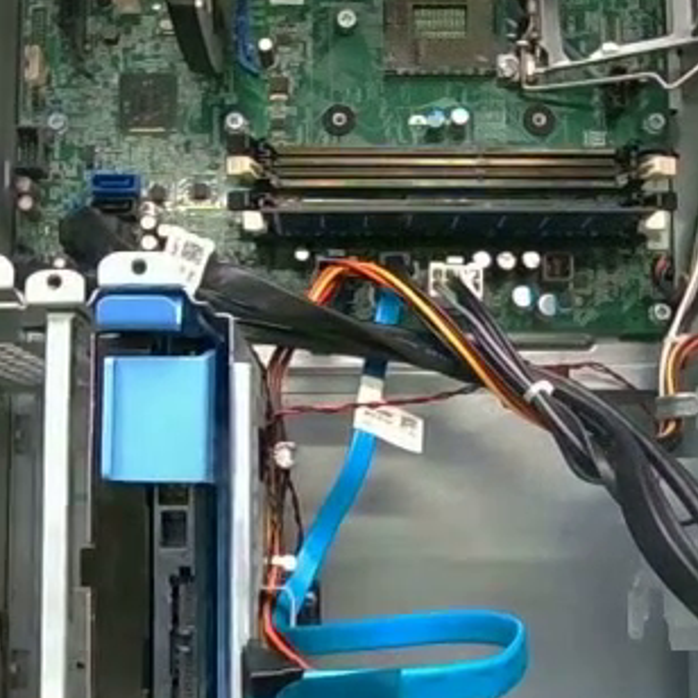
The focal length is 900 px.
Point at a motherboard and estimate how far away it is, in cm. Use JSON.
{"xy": [273, 71], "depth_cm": 33.6}
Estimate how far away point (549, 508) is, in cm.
34.6
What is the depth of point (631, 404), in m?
0.33
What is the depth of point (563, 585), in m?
0.34
